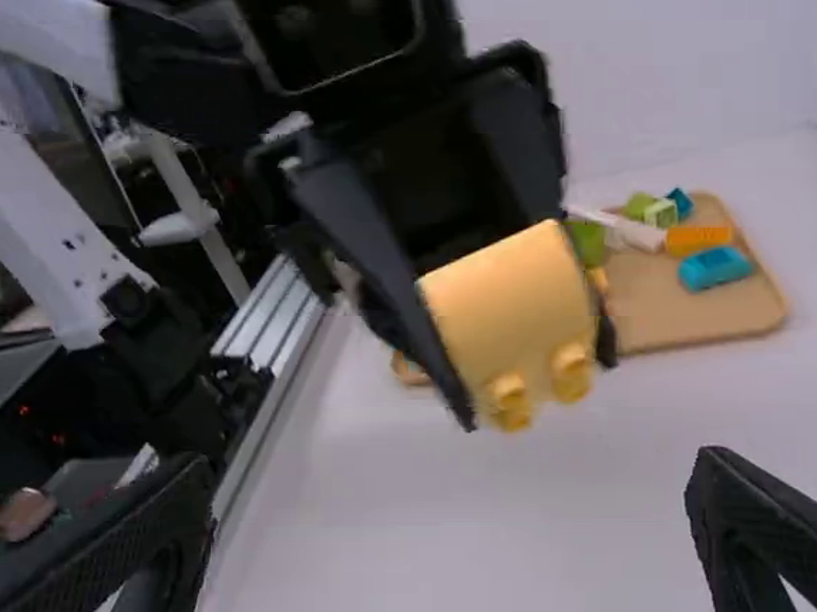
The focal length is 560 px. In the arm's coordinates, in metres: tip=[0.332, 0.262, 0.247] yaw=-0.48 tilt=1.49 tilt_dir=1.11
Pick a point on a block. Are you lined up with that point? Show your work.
Block: pixel (513, 315)
Spot straight below the gripper: below the picture
Gap right in the picture ~ 0.016 m
Gap up in the picture ~ 0.033 m
Picture right, in the arm's axes = (cos(yaw), sin(yaw)) = (cos(-0.48), sin(-0.48)) = (0.887, -0.462)
Picture up, in the arm's axes = (-sin(yaw), cos(yaw)) = (0.462, 0.887)
Move = gap right * picture right + gap up * picture up = 0.016 * (0.887, -0.462) + 0.033 * (0.462, 0.887) = (0.029, 0.022) m
Goal = tip + move = (0.332, 0.262) + (0.029, 0.022) = (0.361, 0.284) m
Length of the move = sqrt(0.029**2 + 0.022**2) = 0.036 m
Lined up (within 0.02 m)? 0.036 >= 0.02, so no
